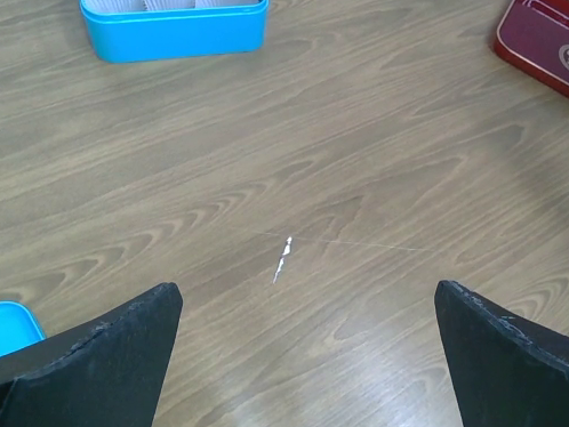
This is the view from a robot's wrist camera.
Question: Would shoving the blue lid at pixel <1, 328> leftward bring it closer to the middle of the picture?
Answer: no

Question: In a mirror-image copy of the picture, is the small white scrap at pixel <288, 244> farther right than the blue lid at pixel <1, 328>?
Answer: no

